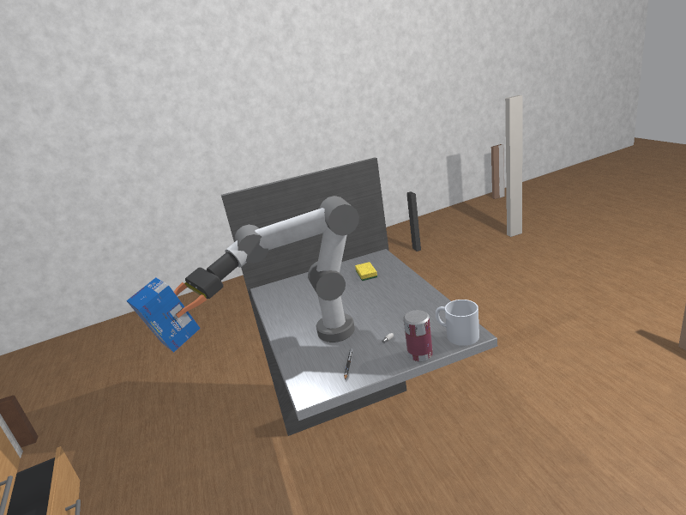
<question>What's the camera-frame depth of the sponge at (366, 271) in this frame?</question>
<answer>approx. 1.7m</answer>
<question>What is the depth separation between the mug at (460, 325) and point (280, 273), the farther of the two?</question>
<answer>approx. 0.6m</answer>
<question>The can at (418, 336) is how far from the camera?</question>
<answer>approx. 1.2m</answer>
